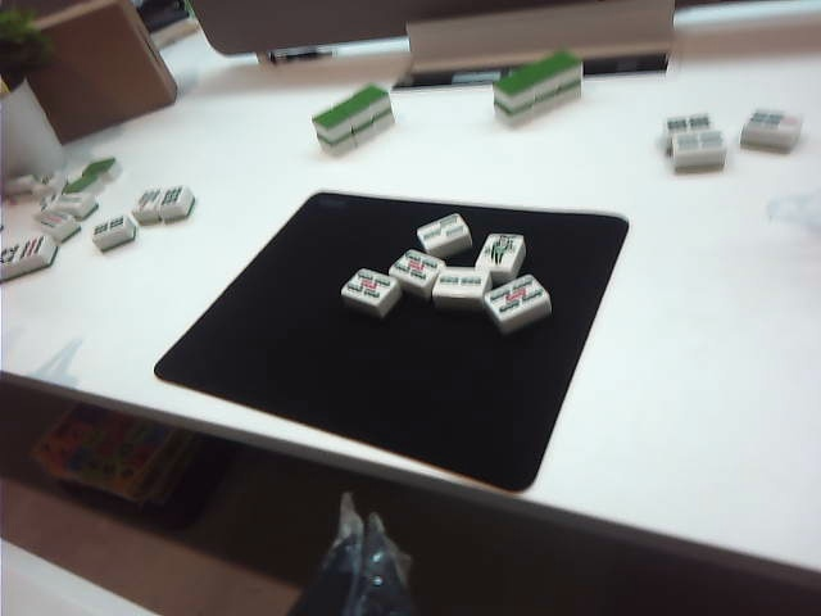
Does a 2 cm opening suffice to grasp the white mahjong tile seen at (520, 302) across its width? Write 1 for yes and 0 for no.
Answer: 0
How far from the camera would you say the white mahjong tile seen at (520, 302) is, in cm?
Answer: 45.8 cm
